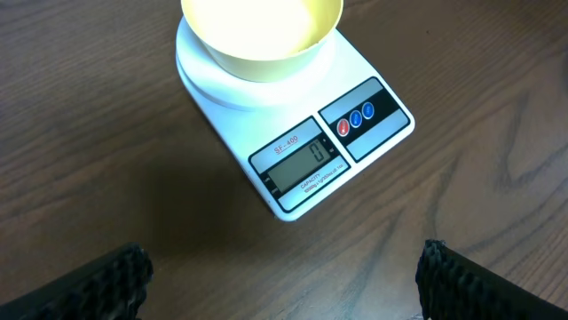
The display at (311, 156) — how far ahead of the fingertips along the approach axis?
14.5 cm
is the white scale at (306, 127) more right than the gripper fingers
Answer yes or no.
Yes
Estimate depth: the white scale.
24.4 cm
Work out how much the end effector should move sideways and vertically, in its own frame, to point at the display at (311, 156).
Right by 2.1 cm, down by 3.0 cm
